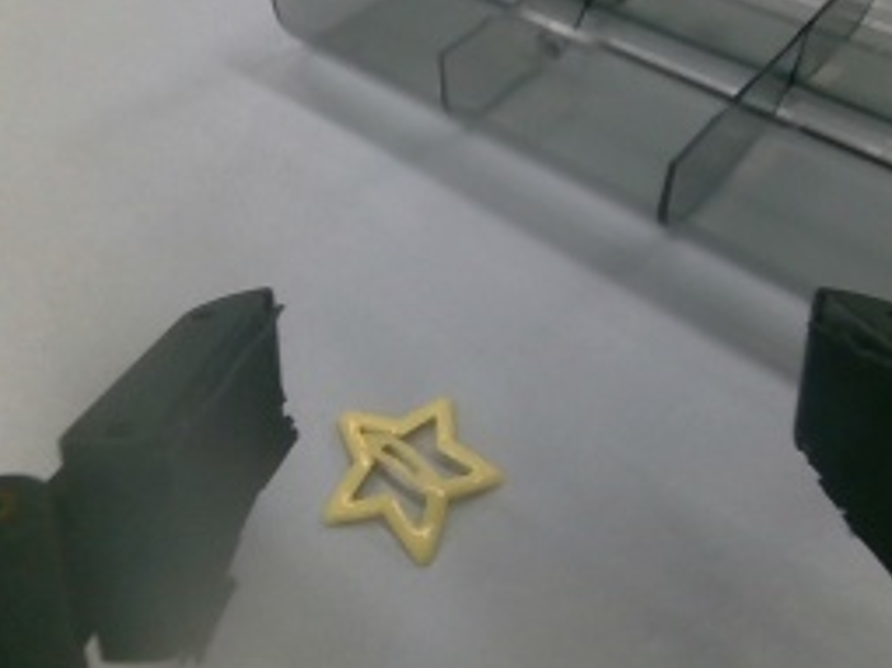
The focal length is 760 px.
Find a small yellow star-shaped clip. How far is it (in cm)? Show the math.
Location: (383, 452)
Endpoints: (387, 523), (441, 401)
Size in pixels = sqrt((441 - 387)^2 + (523 - 401)^2) = 133 px
True size ≈ 2.4 cm
Distance = focal length * true size / size in pixels = 760 * 2.4 / 133 = 13.7 cm
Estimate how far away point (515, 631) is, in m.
0.116
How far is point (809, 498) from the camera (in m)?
0.128
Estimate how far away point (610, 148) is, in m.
0.153
